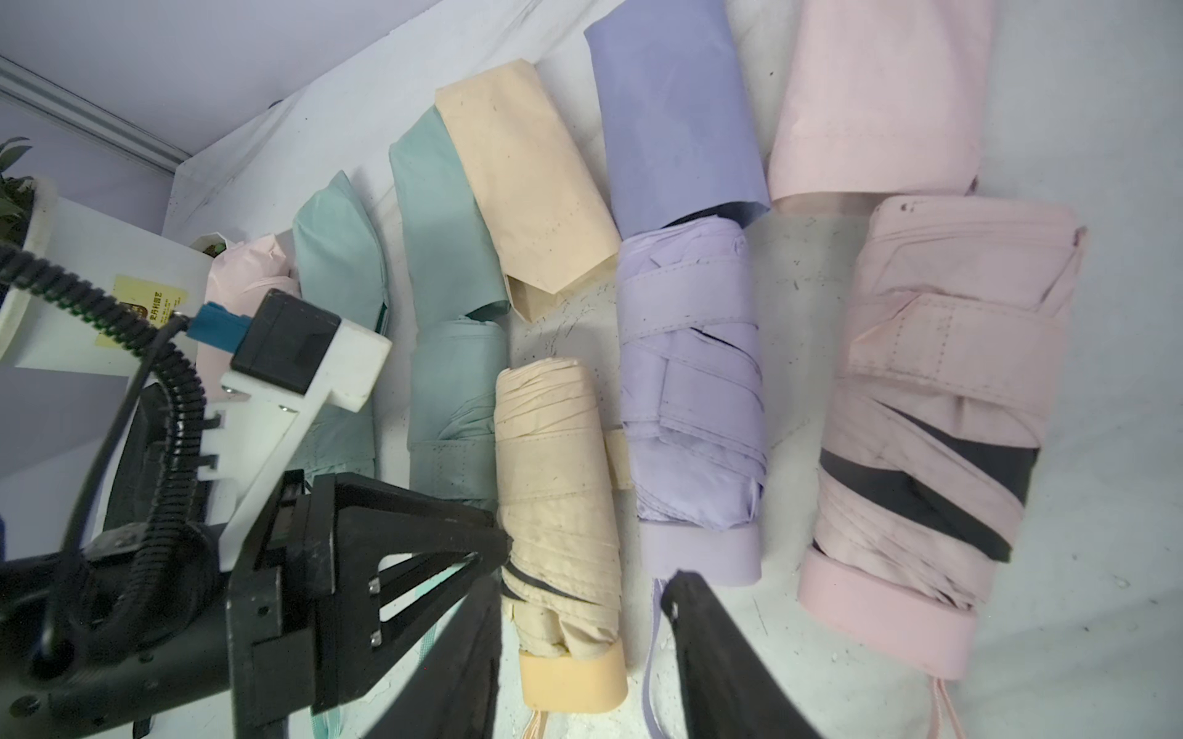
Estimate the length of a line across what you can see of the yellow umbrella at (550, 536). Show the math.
Real span ≈ 5.2 cm
Endpoints: (512, 538), (617, 533)
Span in the image = sqrt((617 - 512)^2 + (538 - 533)^2) = 105 px
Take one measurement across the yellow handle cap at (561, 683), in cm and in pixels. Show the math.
Real span ≈ 5.1 cm
Endpoints: (522, 687), (626, 677)
Span in the image = sqrt((626 - 522)^2 + (687 - 677)^2) = 104 px
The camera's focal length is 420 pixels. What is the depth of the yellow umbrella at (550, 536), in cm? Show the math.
Distance = focal length * real span / span in the image = 420 * 5.2 / 105 = 20.8 cm
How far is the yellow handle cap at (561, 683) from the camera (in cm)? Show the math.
Distance = focal length * real span / span in the image = 420 * 5.1 / 104 = 20.6 cm
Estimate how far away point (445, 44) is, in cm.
39.0
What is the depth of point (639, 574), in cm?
21.8
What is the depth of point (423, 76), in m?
0.396
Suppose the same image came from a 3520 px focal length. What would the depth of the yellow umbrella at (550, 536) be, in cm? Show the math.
Distance = focal length * real span / span in the image = 3520 * 5.2 / 105 = 174.3 cm
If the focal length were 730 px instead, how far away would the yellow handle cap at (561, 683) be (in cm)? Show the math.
Distance = focal length * real span / span in the image = 730 * 5.1 / 104 = 35.8 cm
